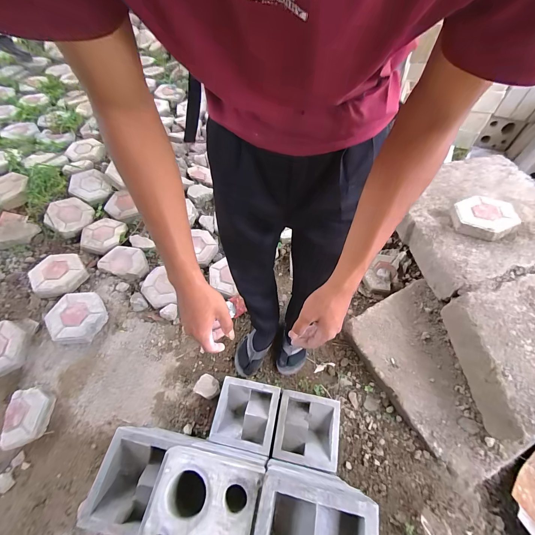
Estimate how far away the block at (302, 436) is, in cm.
92.9
